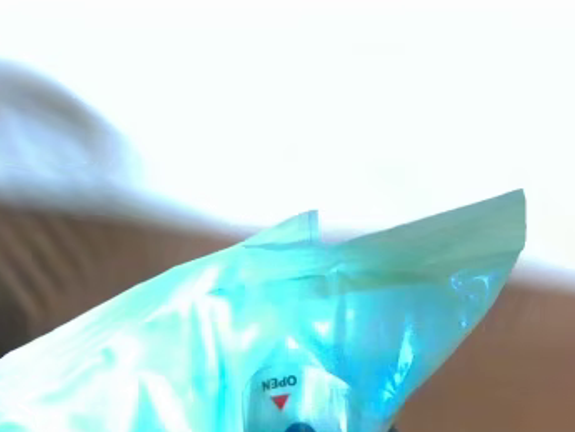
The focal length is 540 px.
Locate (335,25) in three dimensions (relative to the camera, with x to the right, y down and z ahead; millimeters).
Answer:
(30, -115, 336)

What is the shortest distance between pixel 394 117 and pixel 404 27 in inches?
2.99

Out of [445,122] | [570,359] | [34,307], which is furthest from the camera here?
[570,359]

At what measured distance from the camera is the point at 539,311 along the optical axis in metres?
0.54

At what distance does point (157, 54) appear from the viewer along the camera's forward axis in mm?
368

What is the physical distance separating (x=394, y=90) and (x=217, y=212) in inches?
8.56

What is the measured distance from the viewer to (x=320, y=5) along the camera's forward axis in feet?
1.07

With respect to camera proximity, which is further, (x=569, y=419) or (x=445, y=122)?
(x=569, y=419)

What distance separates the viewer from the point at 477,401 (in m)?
0.48

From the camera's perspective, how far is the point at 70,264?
1.612ft

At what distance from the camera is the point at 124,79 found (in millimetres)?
390

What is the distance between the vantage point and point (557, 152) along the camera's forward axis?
406 millimetres

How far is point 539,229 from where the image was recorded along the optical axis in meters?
0.49

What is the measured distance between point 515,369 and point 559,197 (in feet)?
0.56

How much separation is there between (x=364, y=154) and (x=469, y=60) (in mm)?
111

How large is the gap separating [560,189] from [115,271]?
0.39 metres

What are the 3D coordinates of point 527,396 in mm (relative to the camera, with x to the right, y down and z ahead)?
(225, 169, 493)

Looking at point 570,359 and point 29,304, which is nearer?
point 29,304

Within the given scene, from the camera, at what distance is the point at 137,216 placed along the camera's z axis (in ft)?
1.72

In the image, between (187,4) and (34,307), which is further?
(34,307)

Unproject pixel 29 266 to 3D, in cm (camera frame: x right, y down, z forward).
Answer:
(-23.2, 4.5, 48.5)

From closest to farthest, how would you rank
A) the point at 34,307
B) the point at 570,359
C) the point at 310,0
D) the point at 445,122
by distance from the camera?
the point at 310,0 → the point at 445,122 → the point at 34,307 → the point at 570,359

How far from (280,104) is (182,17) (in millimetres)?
89
